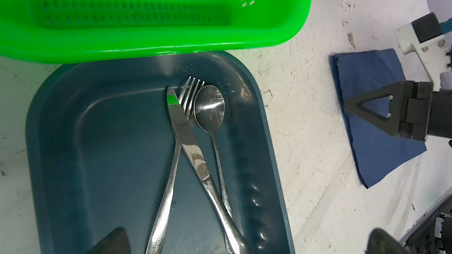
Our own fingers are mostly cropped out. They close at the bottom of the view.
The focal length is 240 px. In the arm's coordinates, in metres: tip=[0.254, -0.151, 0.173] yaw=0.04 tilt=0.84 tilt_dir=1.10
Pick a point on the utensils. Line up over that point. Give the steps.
Utensils: at (193, 155)
Where the gripper would land: (171, 201)
Offset right in the picture ≈ 0.019 m
Offset up in the picture ≈ 0.040 m
Picture right, in the arm's axes = (cos(yaw), sin(yaw)) = (cos(0.04), sin(0.04)) = (0.999, 0.040)
Picture up, in the arm's axes = (-sin(yaw), cos(yaw)) = (-0.040, 0.999)
Move = offset right * picture right + offset up * picture up = 0.019 * (0.999, 0.040) + 0.040 * (-0.040, 0.999) = (0.017, 0.041) m
Target = tip + move = (0.254, -0.151) + (0.017, 0.041) = (0.271, -0.110) m
Distance to move = sqrt(0.017^2 + 0.041^2) = 0.044 m
Lined up before the move (within 0.02 m)? 0.044 >= 0.02, so no
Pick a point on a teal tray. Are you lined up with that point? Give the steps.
Teal tray: at (66, 155)
Where the gripper would land: (171, 201)
Offset right in the picture ≈ -0.086 m
Offset up in the picture ≈ 0.038 m
Picture right, in the arm's axes = (cos(yaw), sin(yaw)) = (cos(0.04), sin(0.04)) = (0.999, 0.040)
Picture up, in the arm's axes = (-sin(yaw), cos(yaw)) = (-0.040, 0.999)
Move = offset right * picture right + offset up * picture up = -0.086 * (0.999, 0.040) + 0.038 * (-0.040, 0.999) = (-0.087, 0.035) m
Target = tip + move = (0.254, -0.151) + (-0.087, 0.035) = (0.167, -0.116) m
Distance to move = sqrt((-0.087)^2 + 0.035^2) = 0.094 m
Lined up (within 0.02 m)? 0.094 >= 0.02, so no
